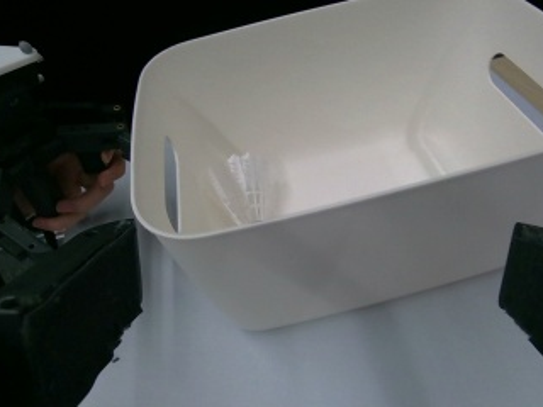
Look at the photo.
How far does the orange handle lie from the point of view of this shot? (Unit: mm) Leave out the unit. Orange handle not found.
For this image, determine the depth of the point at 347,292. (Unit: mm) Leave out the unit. 244
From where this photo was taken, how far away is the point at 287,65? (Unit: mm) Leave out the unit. 310
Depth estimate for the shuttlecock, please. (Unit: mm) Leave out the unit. 323
